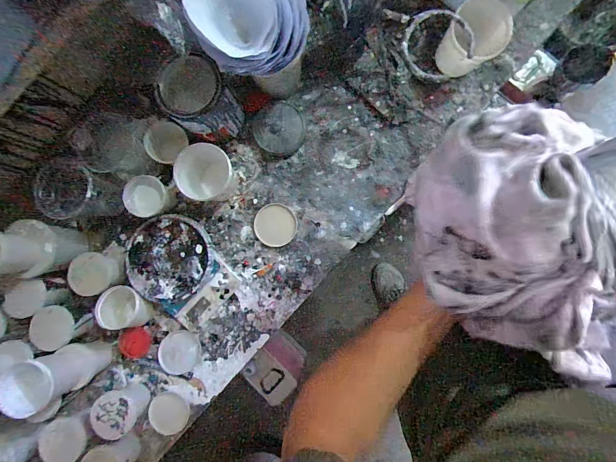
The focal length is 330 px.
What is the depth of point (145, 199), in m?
0.565
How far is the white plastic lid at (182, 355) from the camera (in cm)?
60.3
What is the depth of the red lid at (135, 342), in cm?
60.6
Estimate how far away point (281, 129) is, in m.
0.606
